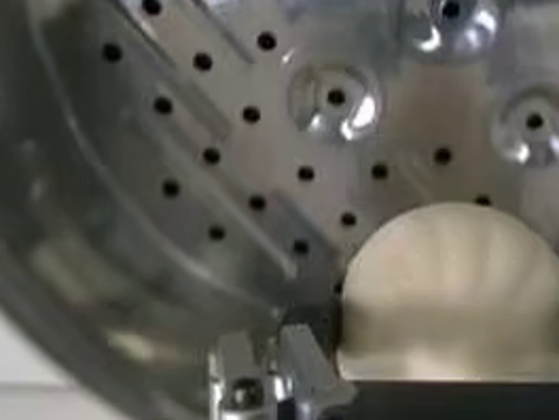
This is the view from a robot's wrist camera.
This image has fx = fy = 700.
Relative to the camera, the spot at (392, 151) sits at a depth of 253 millimeters.
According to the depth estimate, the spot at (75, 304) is 232 millimeters from the camera.
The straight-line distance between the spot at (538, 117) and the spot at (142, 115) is 136 millimeters.
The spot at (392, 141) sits 248 millimeters from the camera.
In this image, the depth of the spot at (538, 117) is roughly 229 millimeters.
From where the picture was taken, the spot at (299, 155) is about 248 millimeters away.
